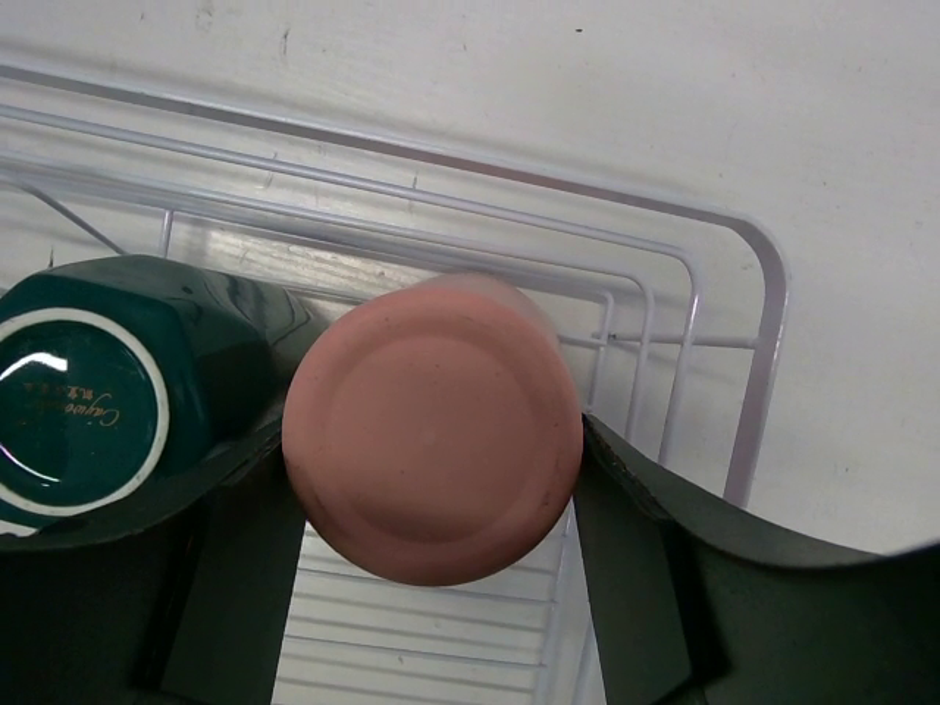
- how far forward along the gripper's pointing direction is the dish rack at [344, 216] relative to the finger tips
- Around 133 mm to go.
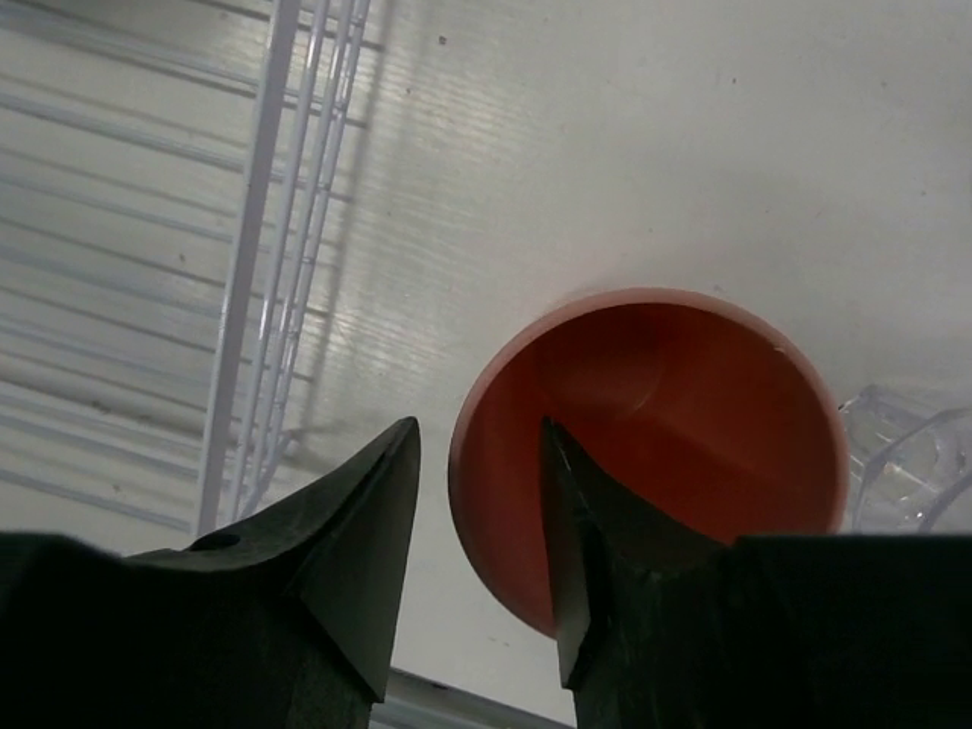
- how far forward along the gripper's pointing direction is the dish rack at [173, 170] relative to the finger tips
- Around 139 mm to go.
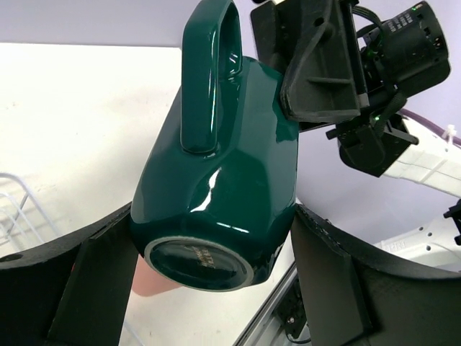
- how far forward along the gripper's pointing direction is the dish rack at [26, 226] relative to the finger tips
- Around 110 mm to go.
